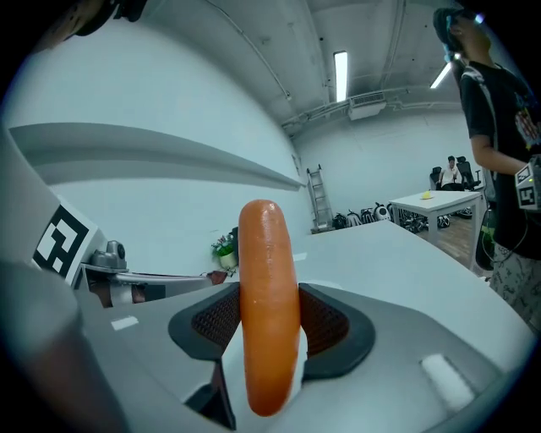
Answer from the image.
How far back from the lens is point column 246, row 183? 1138 mm.
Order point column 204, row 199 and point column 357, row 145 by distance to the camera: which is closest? Point column 204, row 199.
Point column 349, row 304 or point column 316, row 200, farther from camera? Point column 316, row 200.
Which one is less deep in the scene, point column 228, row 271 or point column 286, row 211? Point column 228, row 271.
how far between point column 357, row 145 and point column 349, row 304 3784 mm.
